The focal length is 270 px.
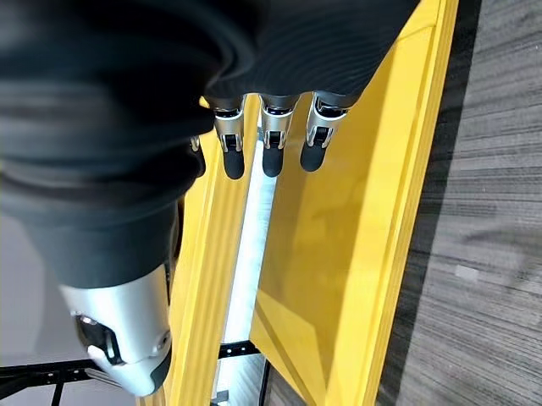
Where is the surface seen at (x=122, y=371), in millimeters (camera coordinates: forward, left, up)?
(82, 41, -48)

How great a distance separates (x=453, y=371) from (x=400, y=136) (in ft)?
1.523

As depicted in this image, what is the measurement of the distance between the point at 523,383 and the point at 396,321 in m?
0.229

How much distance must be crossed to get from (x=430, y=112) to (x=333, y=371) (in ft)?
1.679

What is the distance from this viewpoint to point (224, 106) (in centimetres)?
12.5

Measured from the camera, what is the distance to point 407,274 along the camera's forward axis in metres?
0.608

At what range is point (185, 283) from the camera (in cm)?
28.8

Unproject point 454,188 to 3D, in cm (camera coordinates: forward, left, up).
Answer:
(54.0, -39.6, 5.6)

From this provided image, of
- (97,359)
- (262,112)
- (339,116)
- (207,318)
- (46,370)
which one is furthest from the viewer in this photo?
(46,370)

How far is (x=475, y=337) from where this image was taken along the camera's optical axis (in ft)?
1.612

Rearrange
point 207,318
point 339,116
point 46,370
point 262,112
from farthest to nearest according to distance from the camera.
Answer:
point 46,370, point 207,318, point 262,112, point 339,116

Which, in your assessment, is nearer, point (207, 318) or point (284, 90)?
point (284, 90)

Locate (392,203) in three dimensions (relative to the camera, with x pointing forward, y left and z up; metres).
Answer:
(0.456, -0.229, 0.021)

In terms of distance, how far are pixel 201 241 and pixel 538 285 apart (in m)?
0.539

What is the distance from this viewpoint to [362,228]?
20.03 inches

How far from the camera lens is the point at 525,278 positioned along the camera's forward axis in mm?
438

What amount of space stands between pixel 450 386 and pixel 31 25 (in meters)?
0.729

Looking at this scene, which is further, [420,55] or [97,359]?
[420,55]

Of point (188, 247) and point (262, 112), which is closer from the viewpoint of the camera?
point (262, 112)

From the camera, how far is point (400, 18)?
0.064 m

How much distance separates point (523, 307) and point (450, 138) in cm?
33.5

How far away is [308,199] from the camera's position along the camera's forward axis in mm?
658

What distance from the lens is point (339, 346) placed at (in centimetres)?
53.5
